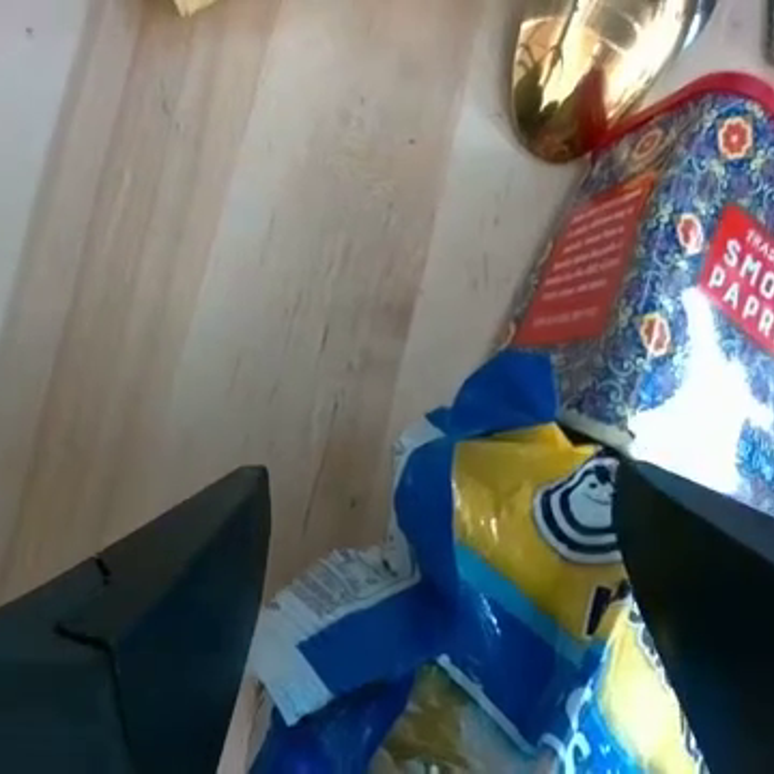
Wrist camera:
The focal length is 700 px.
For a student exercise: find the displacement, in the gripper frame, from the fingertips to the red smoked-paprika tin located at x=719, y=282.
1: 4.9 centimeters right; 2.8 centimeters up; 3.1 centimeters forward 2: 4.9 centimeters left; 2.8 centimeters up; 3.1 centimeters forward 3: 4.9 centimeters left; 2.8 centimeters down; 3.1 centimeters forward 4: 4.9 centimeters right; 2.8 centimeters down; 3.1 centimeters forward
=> 1: 4.9 centimeters right; 2.8 centimeters up; 3.1 centimeters forward
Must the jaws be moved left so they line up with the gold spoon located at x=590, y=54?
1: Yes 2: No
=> 2: No
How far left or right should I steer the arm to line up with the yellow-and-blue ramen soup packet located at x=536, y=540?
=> 1.1 centimeters right
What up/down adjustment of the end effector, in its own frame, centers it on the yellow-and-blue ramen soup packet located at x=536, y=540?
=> 0.4 centimeters down
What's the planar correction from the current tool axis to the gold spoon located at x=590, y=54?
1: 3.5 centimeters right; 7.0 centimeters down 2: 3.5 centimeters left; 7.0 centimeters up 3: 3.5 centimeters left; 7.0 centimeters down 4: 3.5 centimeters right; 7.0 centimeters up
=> 4: 3.5 centimeters right; 7.0 centimeters up
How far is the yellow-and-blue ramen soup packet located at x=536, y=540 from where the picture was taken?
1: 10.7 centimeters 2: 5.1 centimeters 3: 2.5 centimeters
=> 1: 10.7 centimeters
